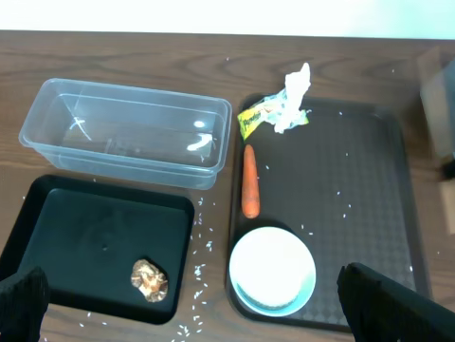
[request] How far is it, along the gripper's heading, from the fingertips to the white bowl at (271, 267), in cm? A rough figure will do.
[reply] around 28 cm
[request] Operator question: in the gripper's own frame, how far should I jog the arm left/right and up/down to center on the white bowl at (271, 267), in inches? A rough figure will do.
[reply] right by 4 in, down by 10 in
